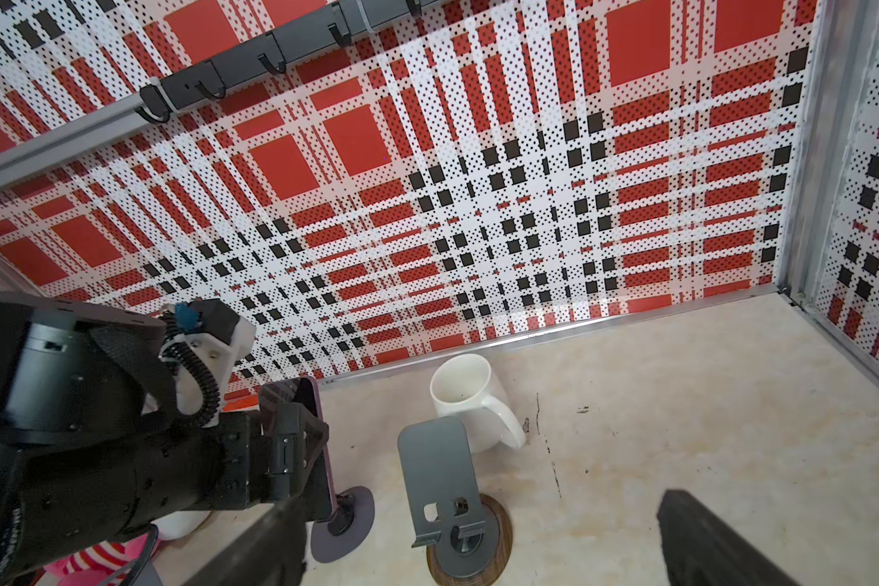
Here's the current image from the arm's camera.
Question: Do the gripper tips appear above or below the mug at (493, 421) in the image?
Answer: In the image, the gripper tips are below the mug at (493, 421).

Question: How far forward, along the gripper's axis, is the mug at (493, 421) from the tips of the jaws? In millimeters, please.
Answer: Around 277 millimeters forward.

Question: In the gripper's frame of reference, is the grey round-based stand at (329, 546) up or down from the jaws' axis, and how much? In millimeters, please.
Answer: It's 333 millimeters down.

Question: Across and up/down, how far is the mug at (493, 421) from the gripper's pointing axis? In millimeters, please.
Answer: It's 16 millimeters to the right and 216 millimeters down in the gripper's frame.

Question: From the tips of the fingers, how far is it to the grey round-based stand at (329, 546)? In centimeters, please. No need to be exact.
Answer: Distance is 43 centimeters.

